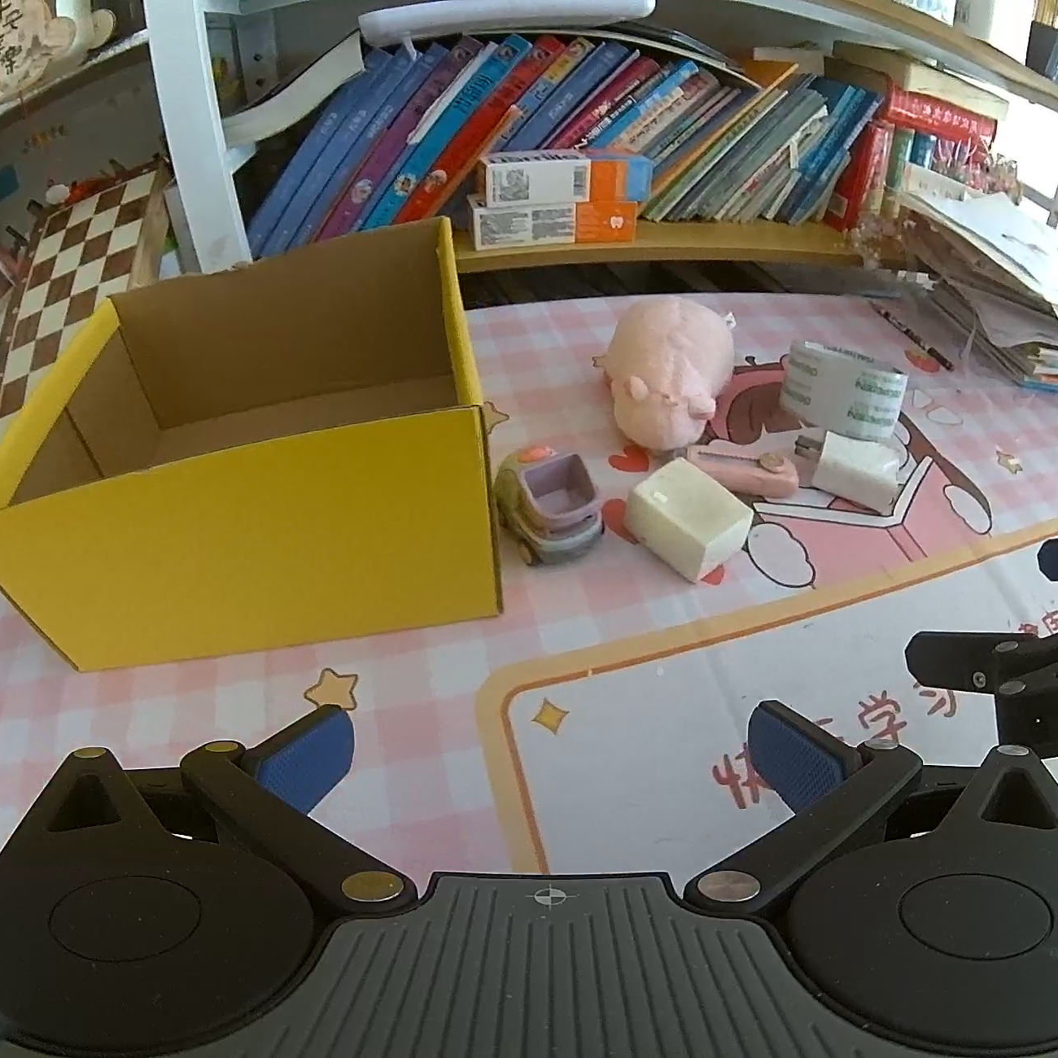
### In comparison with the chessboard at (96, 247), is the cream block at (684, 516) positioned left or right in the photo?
Right.

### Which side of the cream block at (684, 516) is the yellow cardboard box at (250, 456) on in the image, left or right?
Left.

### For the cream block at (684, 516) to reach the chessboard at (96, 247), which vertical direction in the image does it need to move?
Up.

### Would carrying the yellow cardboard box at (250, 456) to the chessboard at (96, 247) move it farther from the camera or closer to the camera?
Farther.

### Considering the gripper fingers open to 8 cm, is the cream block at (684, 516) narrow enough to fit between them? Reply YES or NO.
YES.

